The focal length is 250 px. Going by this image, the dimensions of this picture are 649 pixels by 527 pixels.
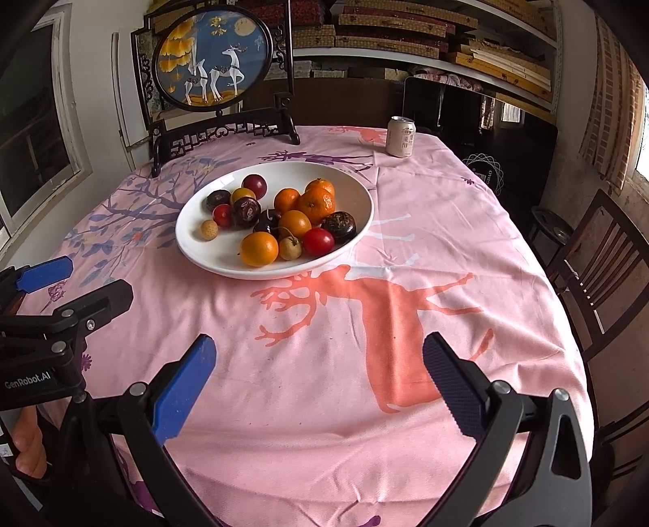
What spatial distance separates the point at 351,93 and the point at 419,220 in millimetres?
1031

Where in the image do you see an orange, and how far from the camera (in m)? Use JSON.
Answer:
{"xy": [258, 248], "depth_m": 0.242}

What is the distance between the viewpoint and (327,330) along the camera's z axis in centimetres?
21.5

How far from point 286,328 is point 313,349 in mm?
32

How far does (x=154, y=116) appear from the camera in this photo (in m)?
1.11

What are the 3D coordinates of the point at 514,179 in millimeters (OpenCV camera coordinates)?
(1067, -471, 1015)

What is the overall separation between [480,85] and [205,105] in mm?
1405

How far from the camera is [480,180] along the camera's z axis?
0.42 meters

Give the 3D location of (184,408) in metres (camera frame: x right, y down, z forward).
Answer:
(-0.051, 0.053, 0.071)

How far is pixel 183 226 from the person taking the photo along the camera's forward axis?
28.5 cm

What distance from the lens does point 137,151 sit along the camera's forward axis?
1.14 m

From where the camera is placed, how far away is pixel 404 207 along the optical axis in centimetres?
35.2

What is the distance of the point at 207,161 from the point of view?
1.642 ft

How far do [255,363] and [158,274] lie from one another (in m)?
0.17

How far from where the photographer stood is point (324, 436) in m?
0.15

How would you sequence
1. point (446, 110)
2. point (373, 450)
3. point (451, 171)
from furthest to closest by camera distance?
1. point (446, 110)
2. point (451, 171)
3. point (373, 450)

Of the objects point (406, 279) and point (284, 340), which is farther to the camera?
point (406, 279)

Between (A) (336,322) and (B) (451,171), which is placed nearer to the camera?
(A) (336,322)
